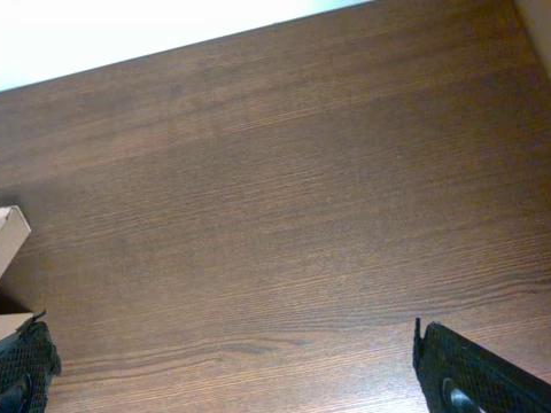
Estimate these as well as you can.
(1) Tell me the distance from the viewpoint to the spot at pixel (x=202, y=380). (Unit: inches)
Solution: around 16.6 inches
(2) I want to know how far the spot at pixel (x=204, y=262) is from the camera. (Unit: inches)
Solution: around 17.8 inches
(3) From this vantage point, how far off is the spot at pixel (x=398, y=380) (inches)?
Solution: around 16.8 inches
(4) What's the depth to the spot at pixel (x=471, y=119) (inches)?
Solution: around 19.6 inches
